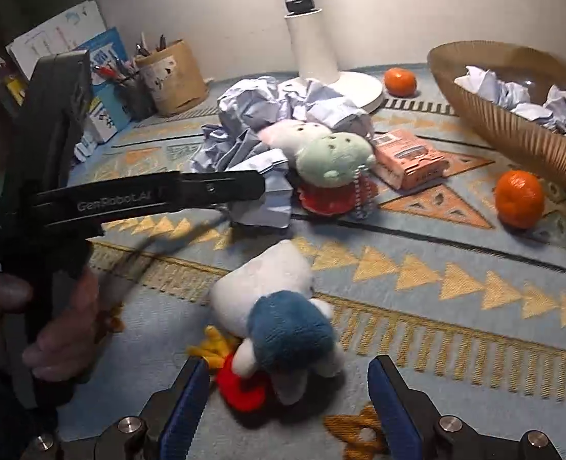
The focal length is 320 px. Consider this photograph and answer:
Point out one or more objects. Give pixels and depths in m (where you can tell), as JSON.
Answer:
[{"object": "ribbed amber bowl", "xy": [554, 143]}, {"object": "orange box", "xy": [408, 158], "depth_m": 0.222}]

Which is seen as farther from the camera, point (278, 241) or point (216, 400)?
point (278, 241)

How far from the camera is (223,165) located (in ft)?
0.86

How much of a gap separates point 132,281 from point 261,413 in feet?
0.52

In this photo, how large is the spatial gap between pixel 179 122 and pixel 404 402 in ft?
1.62

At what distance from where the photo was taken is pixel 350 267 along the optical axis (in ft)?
0.63

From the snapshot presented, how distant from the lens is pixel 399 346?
14.8 cm

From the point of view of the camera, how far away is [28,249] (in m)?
0.11

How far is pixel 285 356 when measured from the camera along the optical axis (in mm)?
121

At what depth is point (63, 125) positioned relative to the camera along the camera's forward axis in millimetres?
126

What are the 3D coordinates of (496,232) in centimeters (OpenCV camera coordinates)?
(14.5, -0.4, 18.1)

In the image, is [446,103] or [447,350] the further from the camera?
[446,103]

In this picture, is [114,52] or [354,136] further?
[114,52]

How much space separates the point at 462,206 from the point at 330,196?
98 millimetres

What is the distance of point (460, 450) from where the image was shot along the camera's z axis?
0.06 m

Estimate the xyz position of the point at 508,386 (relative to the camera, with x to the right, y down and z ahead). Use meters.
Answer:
(0.114, 0.073, 0.114)

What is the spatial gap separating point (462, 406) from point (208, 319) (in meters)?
0.16

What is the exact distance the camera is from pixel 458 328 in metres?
0.14
